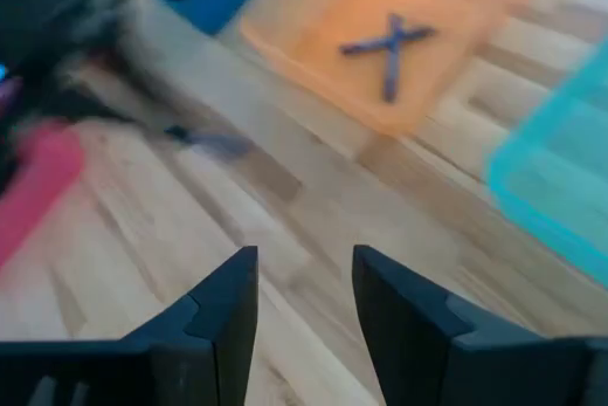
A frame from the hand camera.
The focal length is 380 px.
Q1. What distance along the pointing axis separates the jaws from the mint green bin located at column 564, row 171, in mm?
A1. 165 millimeters

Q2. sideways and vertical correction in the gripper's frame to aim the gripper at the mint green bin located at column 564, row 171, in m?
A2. 0.198 meters right and 0.023 meters down

